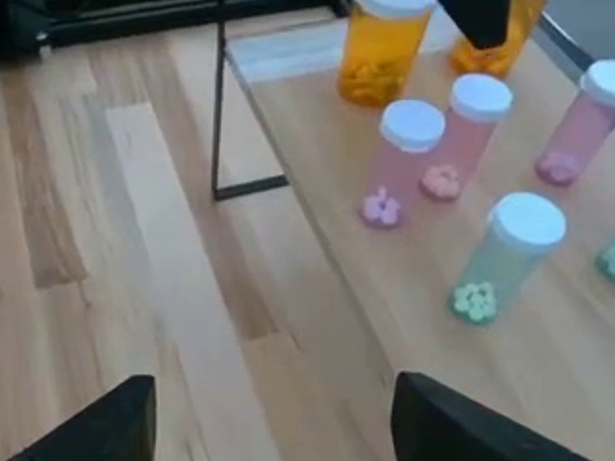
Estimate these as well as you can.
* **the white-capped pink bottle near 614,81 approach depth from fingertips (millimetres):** 208
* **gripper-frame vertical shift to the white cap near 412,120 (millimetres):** up: 32
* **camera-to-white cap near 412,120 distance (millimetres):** 268
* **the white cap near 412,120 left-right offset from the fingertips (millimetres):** right: 72
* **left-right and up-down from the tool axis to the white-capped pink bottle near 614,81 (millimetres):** right: 172, up: 48
